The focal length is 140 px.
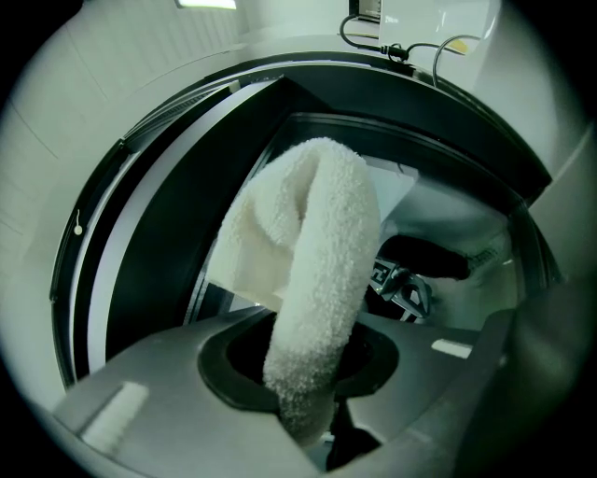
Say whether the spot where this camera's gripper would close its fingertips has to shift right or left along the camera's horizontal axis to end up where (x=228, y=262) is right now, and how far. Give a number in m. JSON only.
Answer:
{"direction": "left", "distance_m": 0.046}

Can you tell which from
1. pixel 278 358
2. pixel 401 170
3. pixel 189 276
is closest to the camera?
pixel 278 358

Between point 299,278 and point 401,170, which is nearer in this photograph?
point 299,278

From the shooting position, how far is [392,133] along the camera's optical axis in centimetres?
22.8

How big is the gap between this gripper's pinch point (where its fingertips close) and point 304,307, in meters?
0.06

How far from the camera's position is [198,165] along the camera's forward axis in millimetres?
107

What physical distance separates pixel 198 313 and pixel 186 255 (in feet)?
0.25

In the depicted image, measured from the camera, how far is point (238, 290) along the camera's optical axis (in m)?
0.07

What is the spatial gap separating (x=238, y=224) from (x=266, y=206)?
0.02 meters

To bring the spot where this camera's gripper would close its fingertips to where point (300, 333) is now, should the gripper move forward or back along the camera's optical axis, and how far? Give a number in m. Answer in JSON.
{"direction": "back", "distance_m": 0.059}

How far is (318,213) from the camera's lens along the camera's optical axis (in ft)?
0.20

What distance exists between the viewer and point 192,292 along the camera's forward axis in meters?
0.13

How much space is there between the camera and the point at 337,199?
60 mm

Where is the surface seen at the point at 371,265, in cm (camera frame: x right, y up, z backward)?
(3.4, -1.3, -6.0)

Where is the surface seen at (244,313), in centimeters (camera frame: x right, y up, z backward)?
(-3.1, -4.4, -7.2)

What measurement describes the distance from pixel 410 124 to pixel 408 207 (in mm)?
306

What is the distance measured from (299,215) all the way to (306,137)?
0.32 metres

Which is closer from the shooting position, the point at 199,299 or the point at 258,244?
the point at 258,244

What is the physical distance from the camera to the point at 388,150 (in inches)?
10.57

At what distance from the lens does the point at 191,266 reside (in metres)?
0.12

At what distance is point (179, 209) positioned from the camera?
101mm

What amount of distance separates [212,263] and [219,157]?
12.0 cm

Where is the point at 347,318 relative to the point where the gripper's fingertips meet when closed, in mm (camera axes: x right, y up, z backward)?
(13, 18, 56)

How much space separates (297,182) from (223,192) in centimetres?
12.2

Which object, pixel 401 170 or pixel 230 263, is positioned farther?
pixel 401 170

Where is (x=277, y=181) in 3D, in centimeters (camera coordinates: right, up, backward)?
(-1.1, 2.8, -6.7)

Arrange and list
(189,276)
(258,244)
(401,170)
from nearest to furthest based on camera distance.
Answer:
(258,244) < (189,276) < (401,170)
